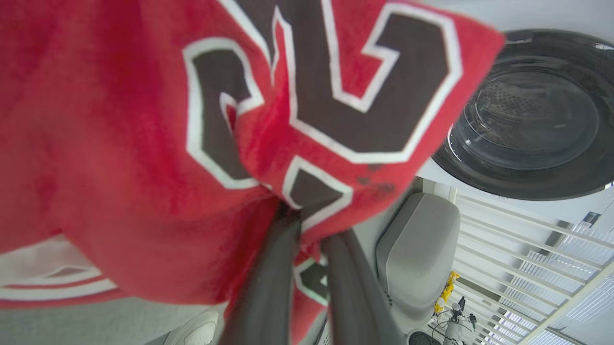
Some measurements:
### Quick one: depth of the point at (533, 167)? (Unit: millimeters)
657

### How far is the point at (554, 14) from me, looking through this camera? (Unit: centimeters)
44.5

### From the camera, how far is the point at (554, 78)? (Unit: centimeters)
50.1

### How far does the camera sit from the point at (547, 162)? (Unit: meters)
0.632

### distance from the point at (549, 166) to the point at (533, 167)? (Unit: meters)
0.036

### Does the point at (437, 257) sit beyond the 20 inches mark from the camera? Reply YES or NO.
YES

